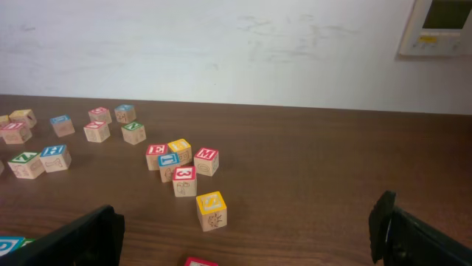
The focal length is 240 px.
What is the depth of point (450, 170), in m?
0.408
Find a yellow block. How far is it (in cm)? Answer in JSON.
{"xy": [210, 202], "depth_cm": 28.9}
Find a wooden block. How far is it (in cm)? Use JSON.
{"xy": [26, 167], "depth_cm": 35.2}
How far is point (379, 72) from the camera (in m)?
0.572
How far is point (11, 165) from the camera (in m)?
0.354
